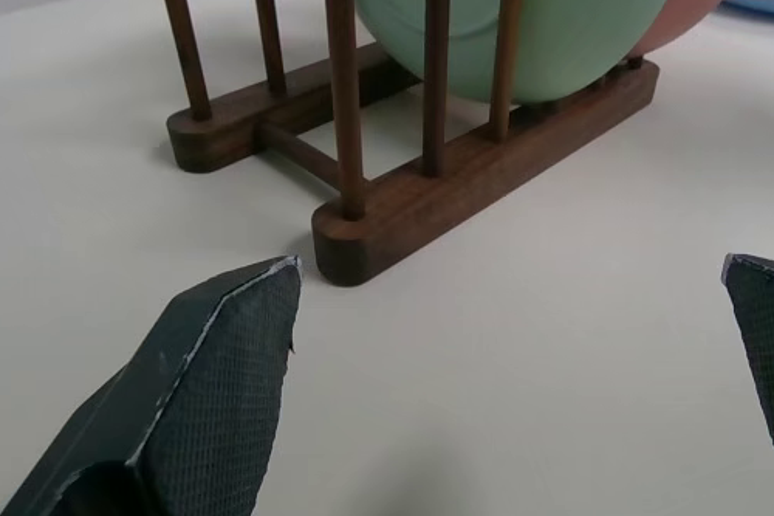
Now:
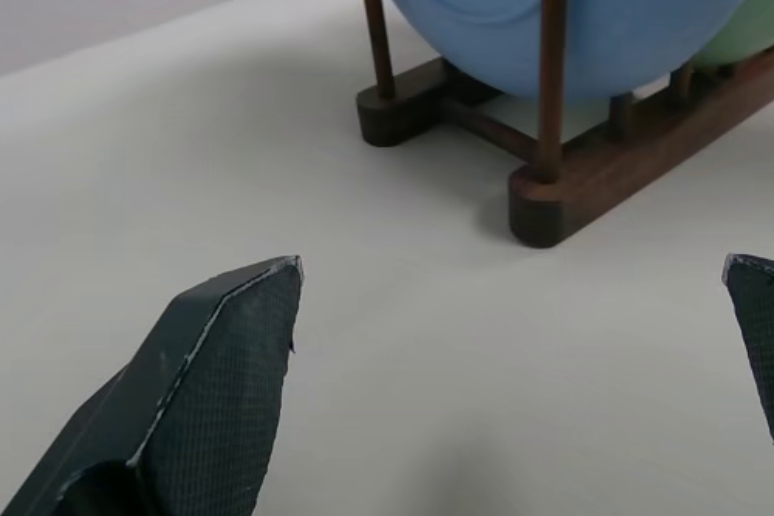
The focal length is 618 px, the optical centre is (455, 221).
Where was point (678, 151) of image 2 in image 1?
[506, 182]
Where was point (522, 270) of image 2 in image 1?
[338, 303]
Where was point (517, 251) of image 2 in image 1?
[335, 284]
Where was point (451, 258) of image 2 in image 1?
hidden
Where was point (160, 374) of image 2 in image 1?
on the gripper
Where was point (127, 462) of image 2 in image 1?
on the gripper
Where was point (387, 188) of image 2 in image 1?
[206, 215]
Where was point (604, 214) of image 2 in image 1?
[428, 245]
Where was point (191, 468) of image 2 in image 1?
on the gripper
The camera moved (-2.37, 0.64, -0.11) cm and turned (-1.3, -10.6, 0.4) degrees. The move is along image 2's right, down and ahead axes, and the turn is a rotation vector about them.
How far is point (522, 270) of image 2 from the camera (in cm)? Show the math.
Same point in image 1: (338, 303)
Lens distortion: small
Corrected for the turn = (338, 303) rotated by (1.3, 10.6, -0.4) degrees = (454, 288)
Disparity in x = 454 − 522 = -68 px
Pixels from centre = 454 − 455 = -1 px
Depth = (focal length × move right − pixels from centre × move ahead) ÷ disparity = (618 × (-2.37) − (-1) × (-0.11)) ÷ (-68) = (-1464.66 − 0.11) ÷ (-68) = -1464.77 ÷ (-68) = 21.5 cm
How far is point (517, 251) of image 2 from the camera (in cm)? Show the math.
Same point in image 1: (335, 284)
Lens distortion: small
Corrected for the turn = (335, 284) rotated by (1.3, 10.6, -0.4) degrees = (451, 269)
Disparity in x = 451 − 517 = -66 px
Pixels from centre = 451 − 455 = -4 px
Depth = (focal length × move right − pixels from centre × move ahead) ÷ disparity = (618 × (-2.37) − (-4) × (-0.11)) ÷ (-66) = (-1464.66 − 0.44) ÷ (-66) = -1465.1 ÷ (-66) = 22.2 cm
